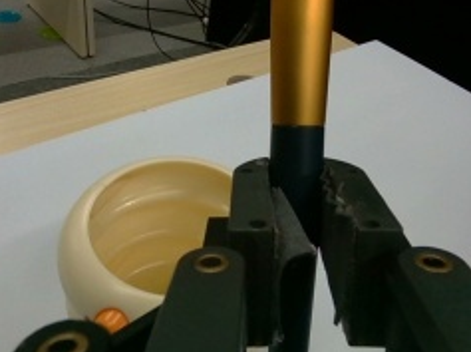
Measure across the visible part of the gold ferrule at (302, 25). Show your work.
Physical size ≈ 1.2 cm
Edge pixels: (270, 24), (330, 26)
Size in pixels = √((330 - 270)² + (26 - 24)²) = 60 px
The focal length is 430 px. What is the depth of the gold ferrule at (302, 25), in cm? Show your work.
Distance from the camera = focal length × physical size / size in pixels = 430 × 1.2 / 60 = 8.6 cm
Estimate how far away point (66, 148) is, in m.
0.355
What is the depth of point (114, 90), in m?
0.469
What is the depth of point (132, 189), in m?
0.221
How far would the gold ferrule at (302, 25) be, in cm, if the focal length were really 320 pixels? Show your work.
Distance from the camera = focal length × physical size / size in pixels = 320 × 1.2 / 60 = 6.4 cm
